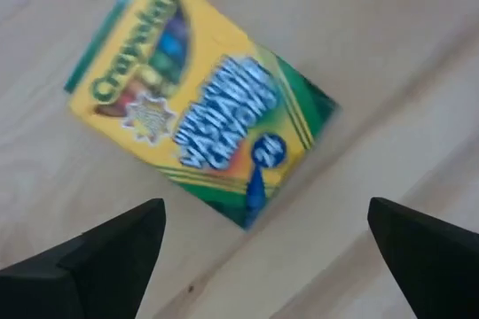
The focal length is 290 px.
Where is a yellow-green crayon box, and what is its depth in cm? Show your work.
Location: (190, 94)
Edge pixels: (99, 31), (297, 163)
Size in the image = sqrt((297 - 99)**2 + (163 - 31)**2) = 238 px
Actual size ~ 10.3 cm
Distance = focal length * actual size / size in the image = 290 * 10.3 / 238 = 12.6 cm
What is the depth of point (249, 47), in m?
0.12
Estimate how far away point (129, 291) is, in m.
0.08
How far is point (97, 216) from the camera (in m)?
0.16
